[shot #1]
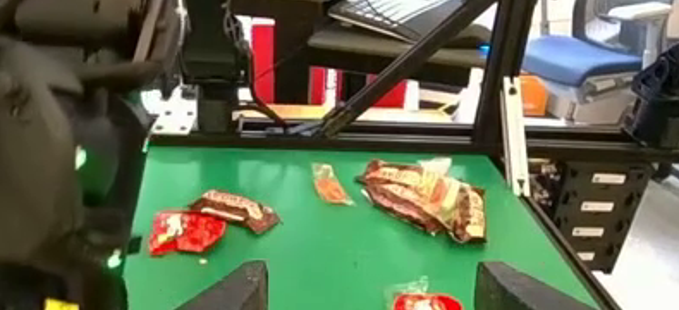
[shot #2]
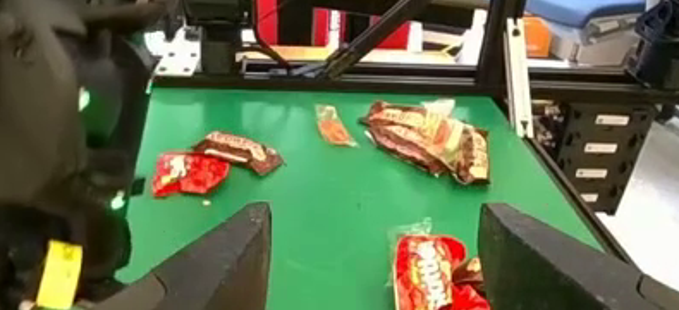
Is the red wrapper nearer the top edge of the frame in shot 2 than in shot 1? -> yes
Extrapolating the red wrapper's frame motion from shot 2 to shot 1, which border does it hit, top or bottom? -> bottom
